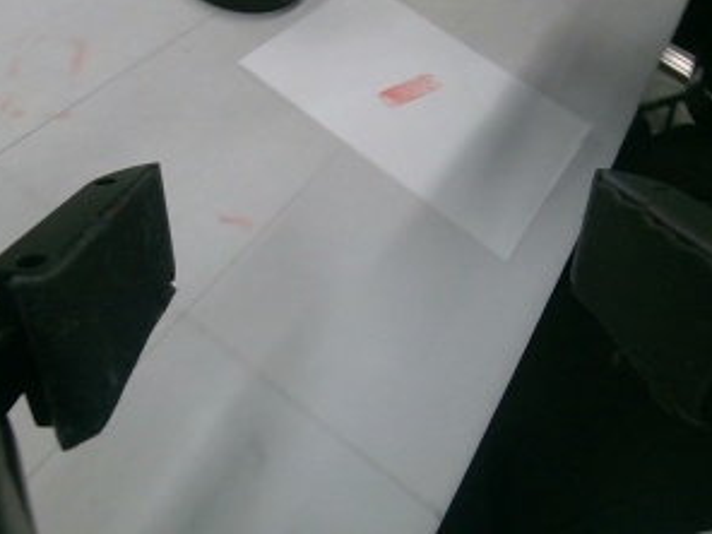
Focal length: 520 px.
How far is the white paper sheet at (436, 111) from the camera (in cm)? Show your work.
Actual size ≈ 14.7 cm
Edge pixels: (307, 16), (547, 193)
Size in the image = √((547 - 307)² + (193 - 16)²) = 298 px
Depth = focal length × actual size / size in the image = 520 × 14.7 / 298 = 25.7 cm
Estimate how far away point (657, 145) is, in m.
0.300
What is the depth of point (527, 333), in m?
0.206
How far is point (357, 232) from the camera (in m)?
0.210
